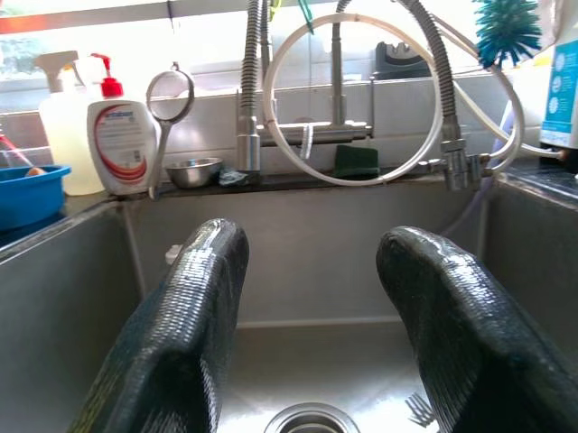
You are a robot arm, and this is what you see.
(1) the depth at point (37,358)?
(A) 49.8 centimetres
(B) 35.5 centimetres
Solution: (B) 35.5 centimetres
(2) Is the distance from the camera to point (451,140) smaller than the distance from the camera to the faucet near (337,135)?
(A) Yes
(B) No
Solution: (A) Yes
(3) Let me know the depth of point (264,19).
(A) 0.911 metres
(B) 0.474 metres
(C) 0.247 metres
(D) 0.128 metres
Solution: (B) 0.474 metres
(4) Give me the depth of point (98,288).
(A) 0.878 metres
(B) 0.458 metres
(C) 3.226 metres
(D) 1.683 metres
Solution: (B) 0.458 metres
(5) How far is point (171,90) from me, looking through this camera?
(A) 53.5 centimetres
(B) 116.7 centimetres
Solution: (A) 53.5 centimetres
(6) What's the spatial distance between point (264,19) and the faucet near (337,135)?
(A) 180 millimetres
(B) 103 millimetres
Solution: (A) 180 millimetres
